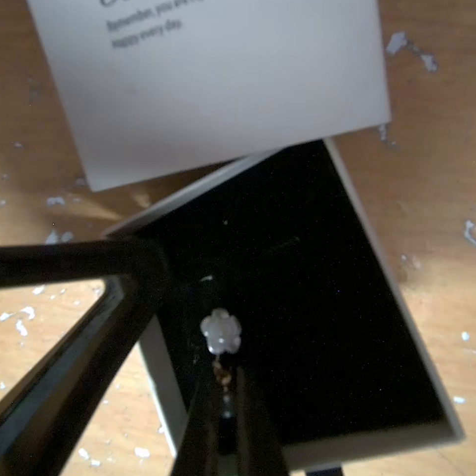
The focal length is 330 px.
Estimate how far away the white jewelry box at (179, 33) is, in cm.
7.6
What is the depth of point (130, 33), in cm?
7.9
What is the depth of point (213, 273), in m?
0.106
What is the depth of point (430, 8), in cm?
9.3
